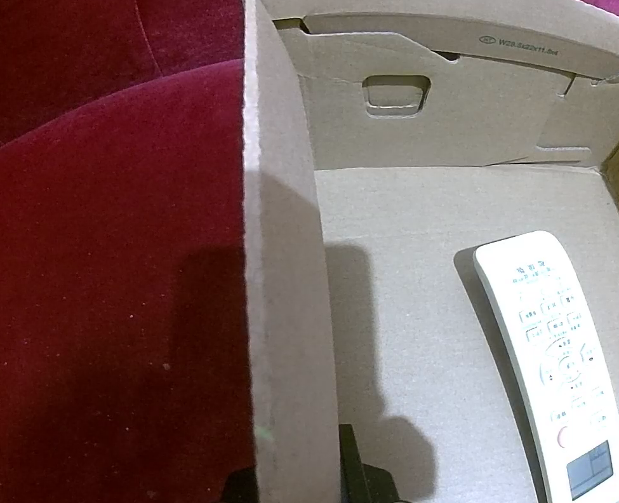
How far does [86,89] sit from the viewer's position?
28.7cm

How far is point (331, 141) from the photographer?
0.192m

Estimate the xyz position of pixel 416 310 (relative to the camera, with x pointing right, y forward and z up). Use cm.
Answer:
(4.8, 17.1, -2.6)

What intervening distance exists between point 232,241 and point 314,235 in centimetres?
10.5

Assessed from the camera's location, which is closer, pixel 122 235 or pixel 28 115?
pixel 122 235

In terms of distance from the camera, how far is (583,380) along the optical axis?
13.1 cm

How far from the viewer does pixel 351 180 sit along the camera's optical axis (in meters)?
0.206

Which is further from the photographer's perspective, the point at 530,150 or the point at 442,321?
the point at 530,150

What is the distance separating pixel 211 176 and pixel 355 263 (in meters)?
0.102

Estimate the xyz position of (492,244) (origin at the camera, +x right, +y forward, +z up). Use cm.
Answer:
(7.9, 15.8, 0.6)

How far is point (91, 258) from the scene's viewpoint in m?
0.204

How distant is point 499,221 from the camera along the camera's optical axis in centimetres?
19.1

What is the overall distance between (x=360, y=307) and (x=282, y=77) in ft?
0.340

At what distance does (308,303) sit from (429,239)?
0.121m

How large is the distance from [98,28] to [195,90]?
0.107m

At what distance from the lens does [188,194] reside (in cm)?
22.0

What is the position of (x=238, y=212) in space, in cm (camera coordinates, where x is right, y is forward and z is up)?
(-3.8, 20.9, 2.2)

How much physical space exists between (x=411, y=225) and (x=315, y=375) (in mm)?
131

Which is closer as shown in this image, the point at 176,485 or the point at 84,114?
the point at 176,485

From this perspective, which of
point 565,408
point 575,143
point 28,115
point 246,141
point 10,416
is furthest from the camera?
point 28,115

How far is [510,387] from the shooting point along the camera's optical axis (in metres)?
0.151

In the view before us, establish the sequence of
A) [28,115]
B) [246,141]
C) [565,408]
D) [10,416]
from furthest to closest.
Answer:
[28,115] > [10,416] > [565,408] > [246,141]

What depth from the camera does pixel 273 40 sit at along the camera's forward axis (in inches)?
4.57
